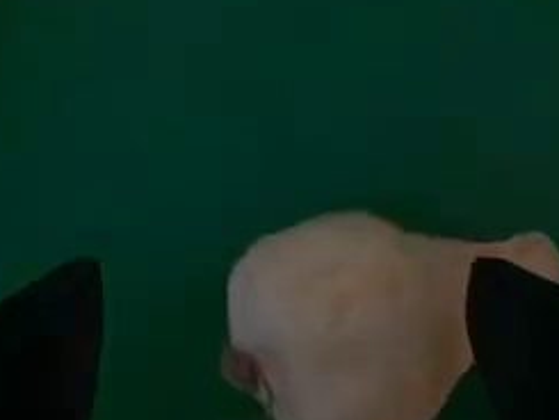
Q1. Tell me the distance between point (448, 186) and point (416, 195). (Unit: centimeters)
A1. 0.7 centimeters

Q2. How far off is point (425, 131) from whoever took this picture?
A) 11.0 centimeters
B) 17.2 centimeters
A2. B

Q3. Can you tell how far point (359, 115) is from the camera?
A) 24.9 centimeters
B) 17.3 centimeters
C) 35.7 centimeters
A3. B

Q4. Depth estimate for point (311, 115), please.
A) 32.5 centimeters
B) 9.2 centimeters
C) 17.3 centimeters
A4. C

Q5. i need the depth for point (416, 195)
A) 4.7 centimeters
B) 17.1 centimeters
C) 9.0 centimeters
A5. B

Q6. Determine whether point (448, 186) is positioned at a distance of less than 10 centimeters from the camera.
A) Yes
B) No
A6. B

